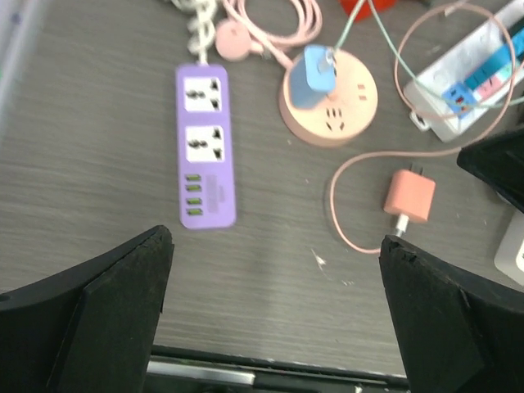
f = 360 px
If a tape measure were stretched from the purple power strip near [205, 151] to the blue USB block near [311, 77], which way would it unroll in the image, right or left? right
Slicing the image top to bottom at a point between the purple power strip near [205, 151] and the blue USB block near [311, 77], would the blue USB block near [311, 77] be in the left or right half? right
